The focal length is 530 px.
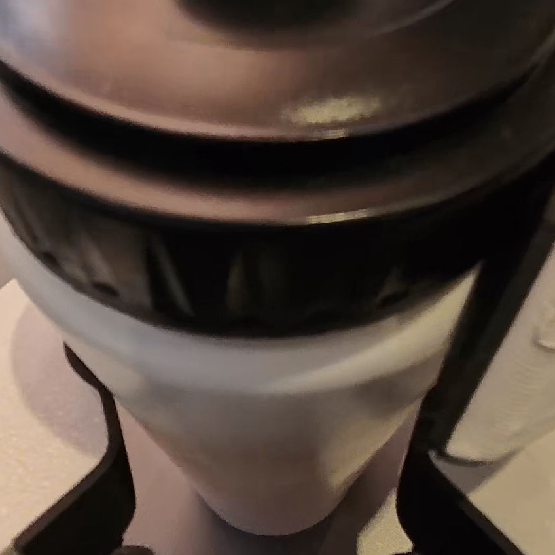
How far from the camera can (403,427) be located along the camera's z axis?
0.231 metres

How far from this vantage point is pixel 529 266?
0.142 ft

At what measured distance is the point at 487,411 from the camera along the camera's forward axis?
0.166 feet

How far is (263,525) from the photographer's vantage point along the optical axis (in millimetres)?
135

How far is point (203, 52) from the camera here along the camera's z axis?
0.038m

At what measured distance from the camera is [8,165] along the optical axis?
1.57 inches

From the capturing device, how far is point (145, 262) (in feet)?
0.139
